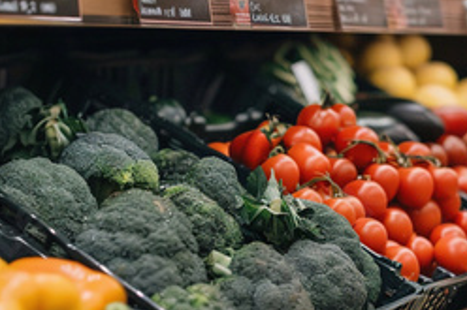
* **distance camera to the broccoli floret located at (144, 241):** 3.6 feet
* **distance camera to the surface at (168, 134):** 4.5 feet
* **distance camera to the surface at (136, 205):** 3.6 feet
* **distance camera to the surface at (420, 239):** 4.7 feet
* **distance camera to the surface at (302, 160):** 4.7 feet
